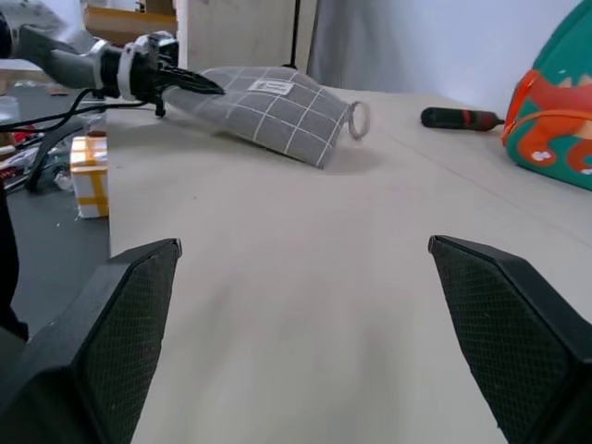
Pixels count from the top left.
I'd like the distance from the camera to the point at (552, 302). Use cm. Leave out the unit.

6.4

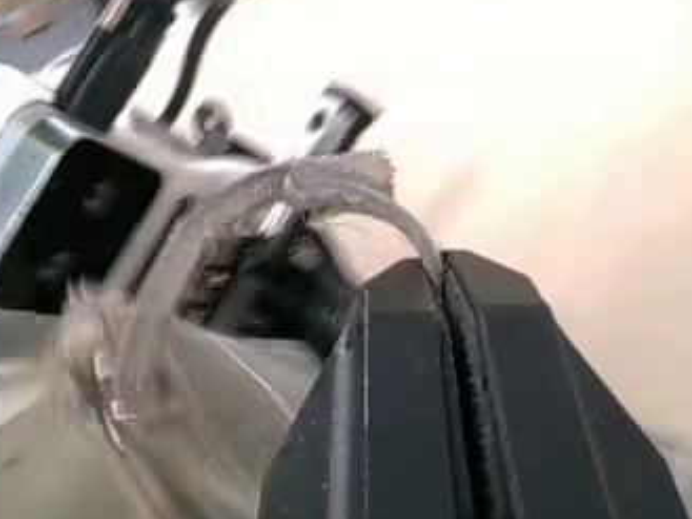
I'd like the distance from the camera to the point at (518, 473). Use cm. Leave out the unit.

6.2

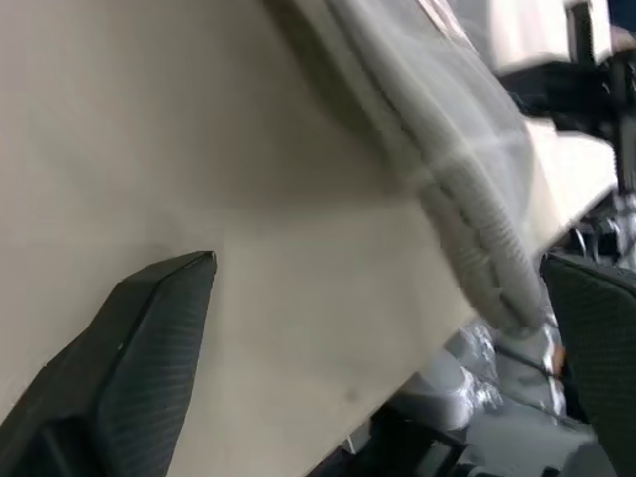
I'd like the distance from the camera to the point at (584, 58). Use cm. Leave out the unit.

23.7

